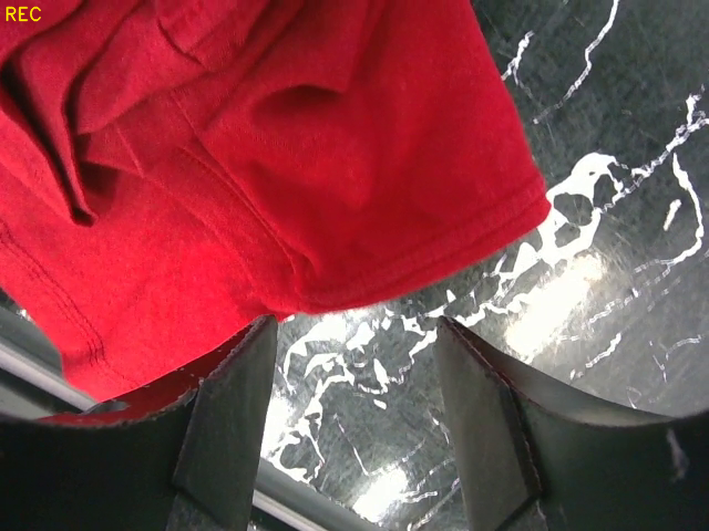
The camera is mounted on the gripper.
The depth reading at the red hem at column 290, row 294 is 173 mm.
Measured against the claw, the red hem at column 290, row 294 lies left.
